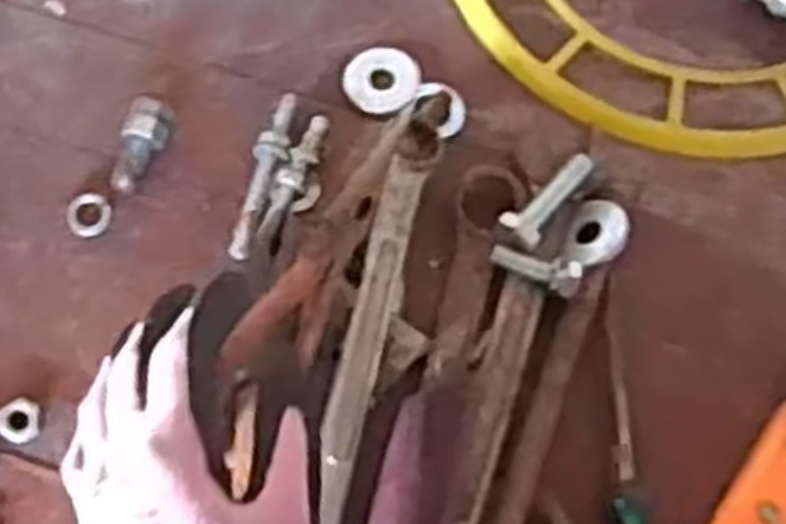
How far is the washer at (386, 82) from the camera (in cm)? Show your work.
Opposite edges: (340, 81), (422, 81)
True size ≈ 3.8 cm
Size in pixels = 422 − 340 = 82 px
Focal length ≈ 1240 px
Distance = focal length × true size / size in pixels = 1240 × 3.8 / 82 = 57.5 cm
